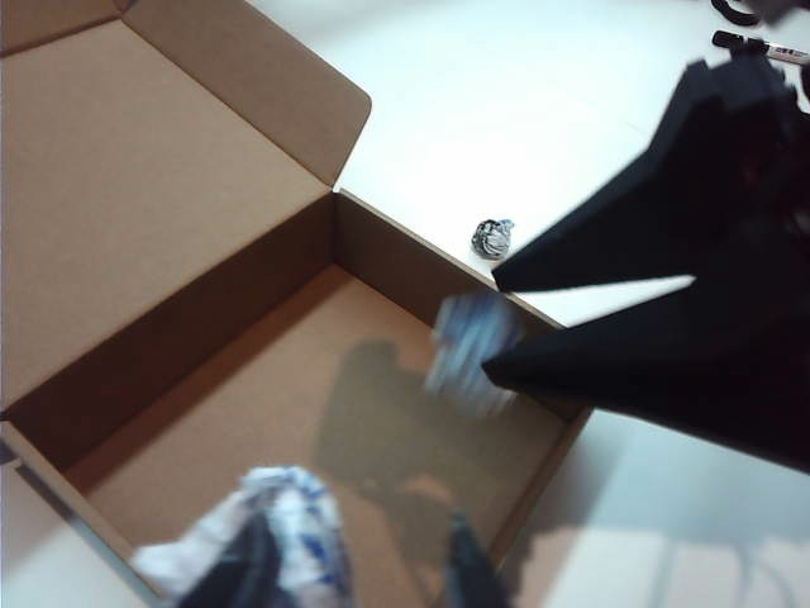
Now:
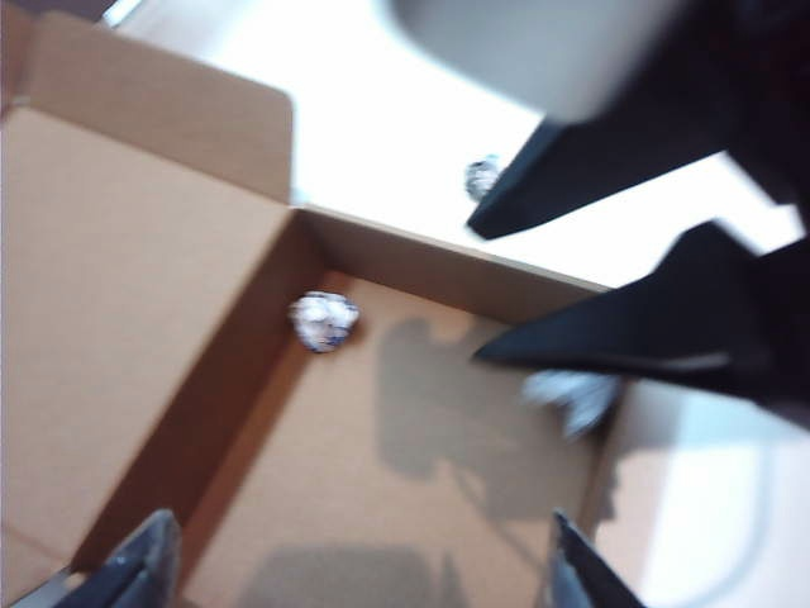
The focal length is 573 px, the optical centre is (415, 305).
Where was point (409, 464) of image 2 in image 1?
[351, 449]
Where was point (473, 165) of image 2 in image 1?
[489, 222]
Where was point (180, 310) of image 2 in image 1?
[201, 231]
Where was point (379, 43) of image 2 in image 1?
[433, 111]
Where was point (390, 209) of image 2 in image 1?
hidden
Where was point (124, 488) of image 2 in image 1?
[88, 360]
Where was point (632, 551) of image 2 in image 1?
out of view
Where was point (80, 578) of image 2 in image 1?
[13, 422]
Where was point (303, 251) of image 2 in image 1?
[321, 233]
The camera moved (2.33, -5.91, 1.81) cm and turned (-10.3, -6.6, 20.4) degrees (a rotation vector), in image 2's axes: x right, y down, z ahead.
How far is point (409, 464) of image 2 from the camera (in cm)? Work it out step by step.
Match in image 1: (351, 449)
Lens distortion: small
Without the rotation = (351, 449) rotated by (10.3, 6.6, -20.4) degrees = (452, 346)
Parallax in y = 346 - 464 = -118 px
Pixels from centre = 346 - 305 = 41 px
Depth = (focal length · move down - pixels from centre · move ahead) / parallax = (573 · (-5.91) - 41 · 1.81) / (-118) = (-3386.43 - 74.21) / (-118) = -3460.64 / (-118) = 29.3 cm
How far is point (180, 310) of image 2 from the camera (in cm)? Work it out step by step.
Match in image 1: (201, 231)
Lens distortion: small
Without the rotation = (201, 231) rotated by (10.3, 6.6, -20.4) degrees = (237, 198)
Parallax in y = 198 - 310 = -112 px
Pixels from centre = 198 - 305 = -107 px
Depth = (focal length · move down - pixels from centre · move ahead) / parallax = (573 · (-5.91) - (-107) · 1.81) / (-112) = (-3386.43 - (-193.67)) / (-112) = -3192.76 / (-112) = 28.5 cm
